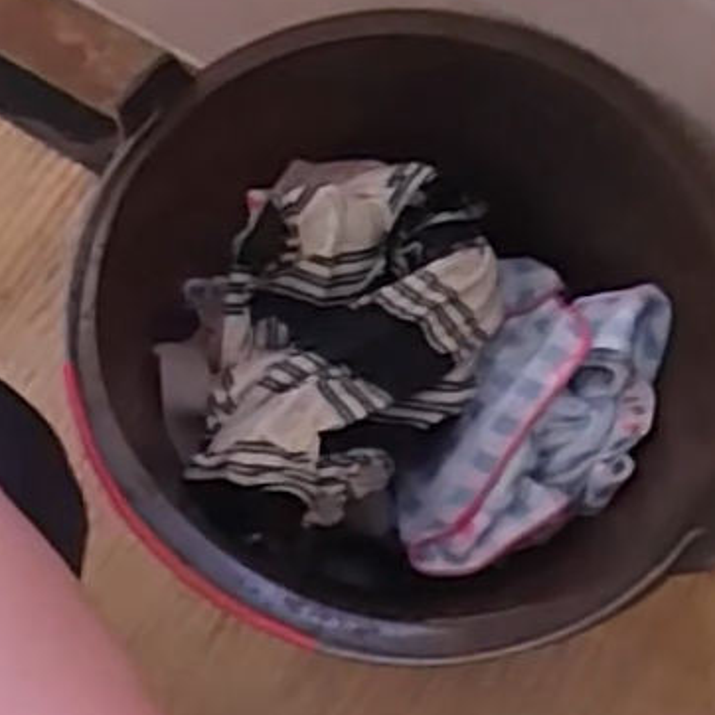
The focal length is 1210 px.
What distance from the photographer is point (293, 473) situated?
0.468 metres

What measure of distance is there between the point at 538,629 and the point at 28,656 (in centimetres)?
21.1

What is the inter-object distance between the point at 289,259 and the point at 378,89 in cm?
8.1

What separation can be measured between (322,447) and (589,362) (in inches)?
4.80

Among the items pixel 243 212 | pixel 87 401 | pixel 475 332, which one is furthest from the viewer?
pixel 243 212

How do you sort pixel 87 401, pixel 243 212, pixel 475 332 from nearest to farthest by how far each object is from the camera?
pixel 87 401
pixel 475 332
pixel 243 212

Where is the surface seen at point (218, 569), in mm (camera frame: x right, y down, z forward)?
(-51, 78, 442)

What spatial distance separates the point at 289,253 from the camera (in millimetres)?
512

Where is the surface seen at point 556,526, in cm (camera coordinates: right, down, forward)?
(8.4, 7.2, 52.0)

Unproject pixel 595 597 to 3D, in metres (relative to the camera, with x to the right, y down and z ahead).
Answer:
(0.087, 0.088, 0.450)

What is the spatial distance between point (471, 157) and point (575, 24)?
7.0cm

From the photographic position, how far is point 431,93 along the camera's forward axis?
20.12 inches

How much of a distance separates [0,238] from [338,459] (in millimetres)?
270

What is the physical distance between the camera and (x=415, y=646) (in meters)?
0.439

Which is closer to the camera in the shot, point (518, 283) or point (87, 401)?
point (87, 401)

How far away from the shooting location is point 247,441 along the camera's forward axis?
47.8 cm

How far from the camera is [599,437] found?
20.28 inches

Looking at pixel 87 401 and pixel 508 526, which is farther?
pixel 508 526

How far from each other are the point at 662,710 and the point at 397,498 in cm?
18.0

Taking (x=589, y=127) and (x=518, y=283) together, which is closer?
(x=589, y=127)

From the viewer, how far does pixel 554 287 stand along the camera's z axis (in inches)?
22.15

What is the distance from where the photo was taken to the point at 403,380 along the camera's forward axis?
0.486m

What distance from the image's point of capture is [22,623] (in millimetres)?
294
